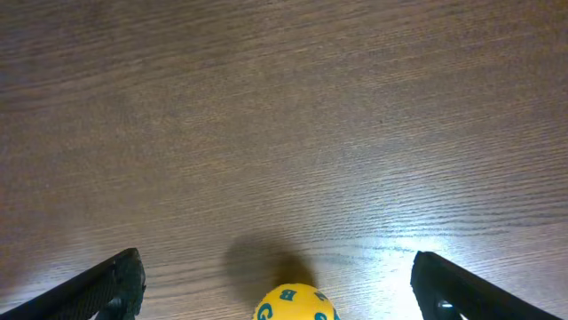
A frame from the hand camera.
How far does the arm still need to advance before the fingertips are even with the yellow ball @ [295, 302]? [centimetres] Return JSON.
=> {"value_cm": 6.4}
